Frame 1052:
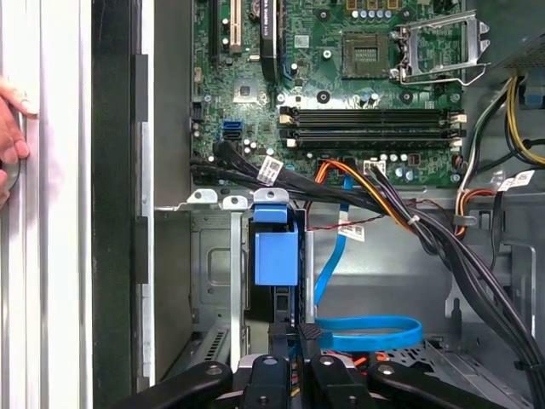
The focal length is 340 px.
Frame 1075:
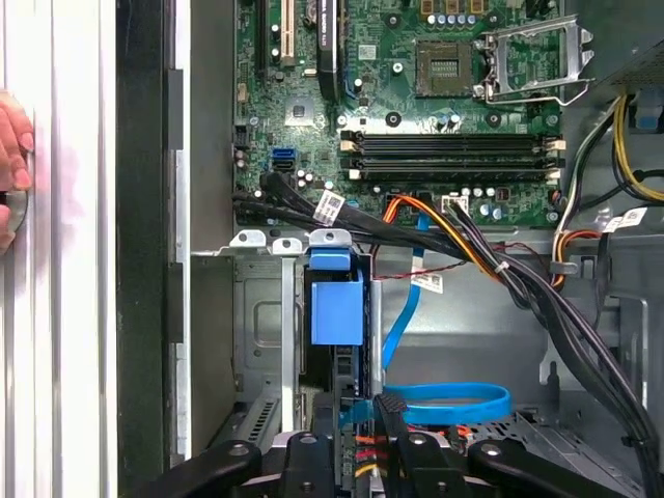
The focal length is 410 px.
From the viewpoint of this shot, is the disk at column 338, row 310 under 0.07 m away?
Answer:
No.
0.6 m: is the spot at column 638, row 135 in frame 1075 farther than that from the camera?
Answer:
No.
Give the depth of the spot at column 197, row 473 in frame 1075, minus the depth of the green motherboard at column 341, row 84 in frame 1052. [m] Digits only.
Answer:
-0.211
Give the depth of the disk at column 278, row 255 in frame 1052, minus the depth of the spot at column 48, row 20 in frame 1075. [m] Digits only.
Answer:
-0.170
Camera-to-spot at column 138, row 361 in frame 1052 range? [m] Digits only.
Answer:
0.159
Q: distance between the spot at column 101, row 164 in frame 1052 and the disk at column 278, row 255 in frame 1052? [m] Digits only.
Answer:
0.093
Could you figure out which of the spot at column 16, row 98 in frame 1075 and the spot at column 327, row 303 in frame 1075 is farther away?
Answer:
spot at column 16, row 98 in frame 1075
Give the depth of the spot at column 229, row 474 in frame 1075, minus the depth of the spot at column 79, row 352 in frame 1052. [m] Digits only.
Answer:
-0.235
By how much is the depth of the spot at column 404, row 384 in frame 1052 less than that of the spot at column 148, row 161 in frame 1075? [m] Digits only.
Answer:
0.057
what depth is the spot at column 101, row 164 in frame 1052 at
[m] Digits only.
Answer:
0.154
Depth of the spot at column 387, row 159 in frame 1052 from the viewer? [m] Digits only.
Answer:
0.305
